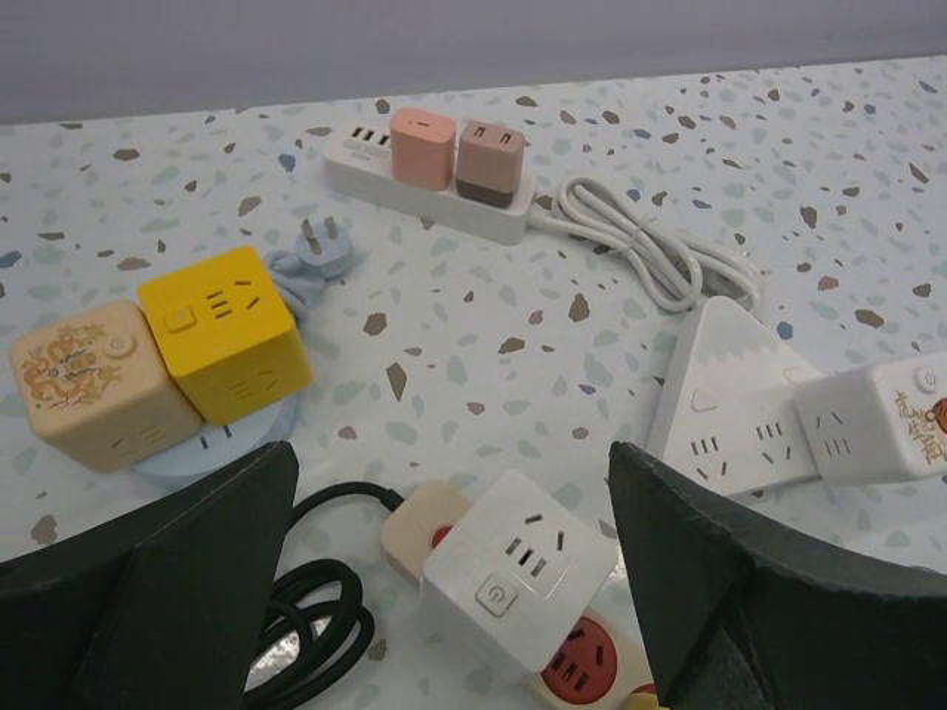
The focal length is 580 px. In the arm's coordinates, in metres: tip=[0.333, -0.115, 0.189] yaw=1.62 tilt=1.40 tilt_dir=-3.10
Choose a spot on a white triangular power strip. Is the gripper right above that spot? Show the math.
White triangular power strip: pixel (728, 429)
Going straight down, the gripper lands at: (444, 543)
Error right in the picture: about 0.158 m
Error up in the picture: about 0.079 m
Picture right, in the arm's axes = (cos(yaw), sin(yaw)) = (cos(1.62), sin(1.62)) = (-0.049, 0.999)
Picture up, in the arm's axes = (-sin(yaw), cos(yaw)) = (-0.999, -0.049)
Move = error right * picture right + error up * picture up = 0.158 * (-0.049, 0.999) + 0.079 * (-0.999, -0.049) = (-0.087, 0.154) m
Goal = tip + move = (0.333, -0.115) + (-0.087, 0.154) = (0.246, 0.039) m
Length of the move = sqrt((-0.087)^2 + 0.154^2) = 0.177 m
Lined up (within 0.02 m)? 0.177 >= 0.02, so no
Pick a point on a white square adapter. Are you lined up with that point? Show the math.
White square adapter: pixel (518, 570)
Going straight down, the gripper lands at: (444, 543)
Error right in the picture: about 0.029 m
Error up in the picture: about -0.009 m
Picture right, in the arm's axes = (cos(yaw), sin(yaw)) = (cos(1.62), sin(1.62)) = (-0.049, 0.999)
Picture up, in the arm's axes = (-sin(yaw), cos(yaw)) = (-0.999, -0.049)
Move = error right * picture right + error up * picture up = 0.029 * (-0.049, 0.999) + (-0.009) * (-0.999, -0.049) = (0.008, 0.029) m
Goal = tip + move = (0.333, -0.115) + (0.008, 0.029) = (0.341, -0.086) m
Length of the move = sqrt(0.008^2 + 0.029^2) = 0.030 m
Lined up (within 0.02 m)? 0.030 >= 0.02, so no
